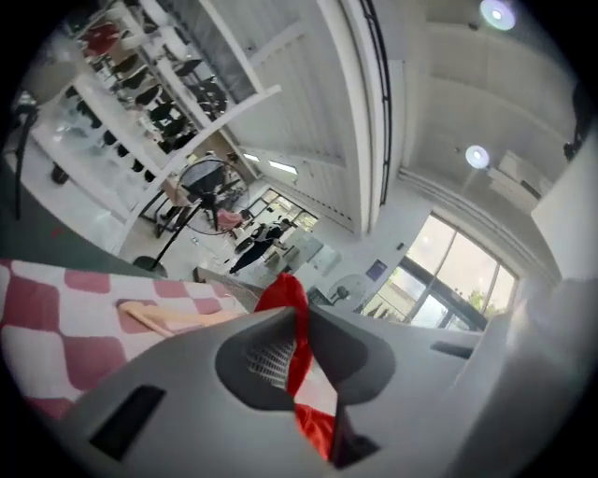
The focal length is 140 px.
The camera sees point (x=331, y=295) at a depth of 245 cm.
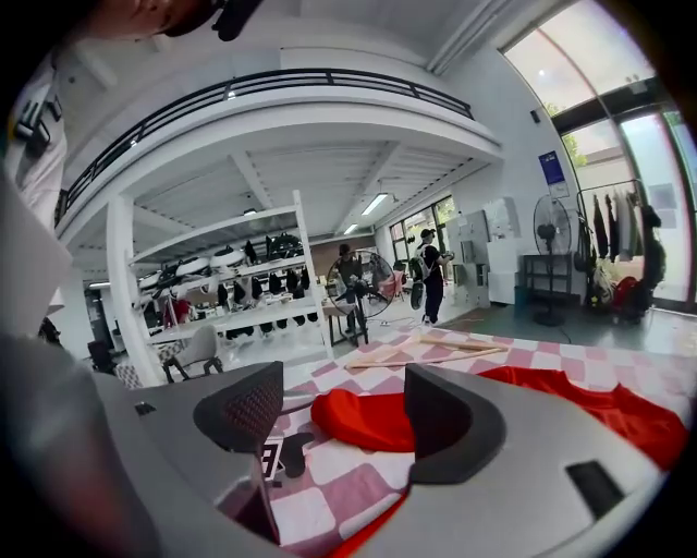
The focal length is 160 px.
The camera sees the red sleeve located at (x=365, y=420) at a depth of 26 cm.
